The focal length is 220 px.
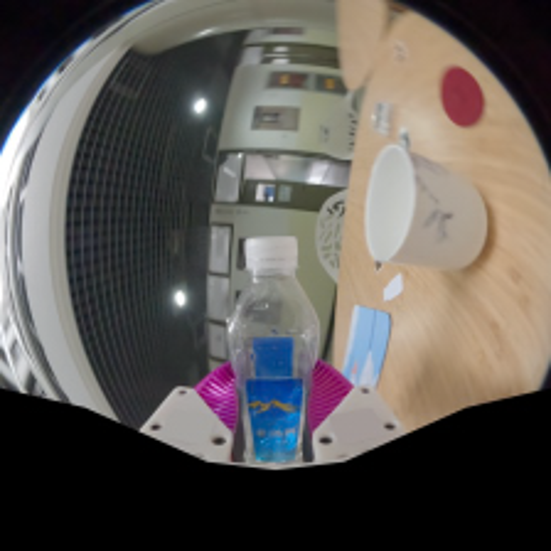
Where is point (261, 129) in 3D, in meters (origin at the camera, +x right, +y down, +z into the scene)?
(-0.263, -2.759, 3.397)

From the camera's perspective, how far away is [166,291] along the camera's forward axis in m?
2.598

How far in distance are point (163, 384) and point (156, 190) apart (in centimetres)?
259.4

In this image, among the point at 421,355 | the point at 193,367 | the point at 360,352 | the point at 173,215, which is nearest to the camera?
the point at 421,355

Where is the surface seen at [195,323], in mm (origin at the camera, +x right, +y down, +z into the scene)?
(-1436, 872, 3603)

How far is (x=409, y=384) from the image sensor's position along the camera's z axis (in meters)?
0.201

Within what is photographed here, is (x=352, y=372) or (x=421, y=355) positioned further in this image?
(x=352, y=372)

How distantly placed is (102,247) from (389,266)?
2.039 meters

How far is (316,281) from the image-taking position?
390.0cm

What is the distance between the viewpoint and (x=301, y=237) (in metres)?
3.753

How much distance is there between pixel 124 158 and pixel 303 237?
10.062ft

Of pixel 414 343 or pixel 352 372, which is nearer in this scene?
pixel 414 343

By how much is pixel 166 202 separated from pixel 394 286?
8.817 feet

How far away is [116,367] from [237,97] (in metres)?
4.970

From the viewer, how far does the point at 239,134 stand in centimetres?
344.2

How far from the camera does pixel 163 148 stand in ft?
6.439

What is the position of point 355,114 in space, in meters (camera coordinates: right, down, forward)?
(0.594, -1.197, 1.181)

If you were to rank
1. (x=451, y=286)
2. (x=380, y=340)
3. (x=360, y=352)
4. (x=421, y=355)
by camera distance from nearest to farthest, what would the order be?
(x=451, y=286) < (x=421, y=355) < (x=380, y=340) < (x=360, y=352)

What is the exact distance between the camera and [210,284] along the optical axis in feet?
13.399

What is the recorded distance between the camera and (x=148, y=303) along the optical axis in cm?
221.1

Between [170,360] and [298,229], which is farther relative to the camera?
[298,229]

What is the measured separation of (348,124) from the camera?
1.281 metres

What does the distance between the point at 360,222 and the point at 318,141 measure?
3.719 m
